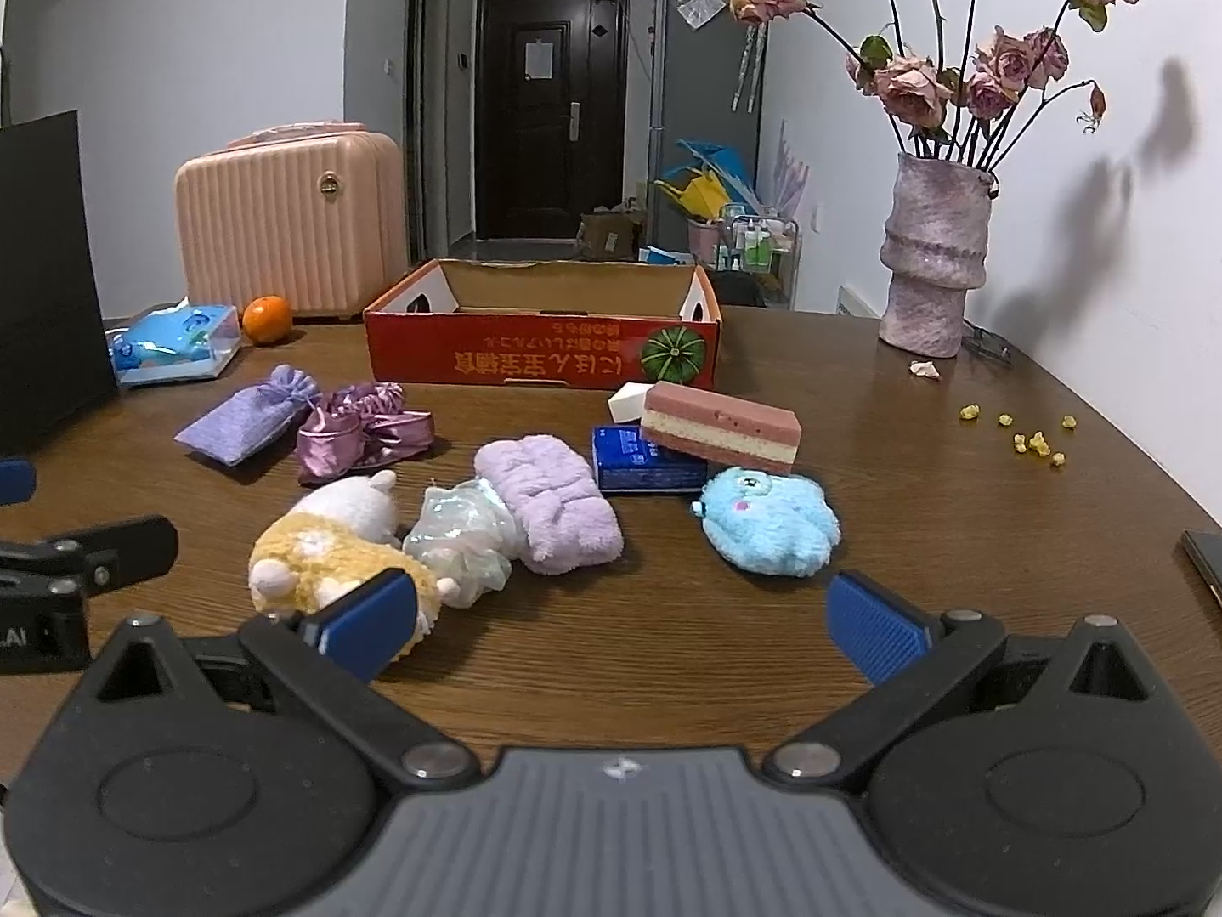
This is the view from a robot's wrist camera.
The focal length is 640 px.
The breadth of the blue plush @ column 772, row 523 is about 9.1 centimetres.
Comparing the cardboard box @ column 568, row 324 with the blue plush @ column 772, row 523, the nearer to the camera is the blue plush.
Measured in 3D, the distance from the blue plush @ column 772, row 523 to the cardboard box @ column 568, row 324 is 28.4 centimetres.
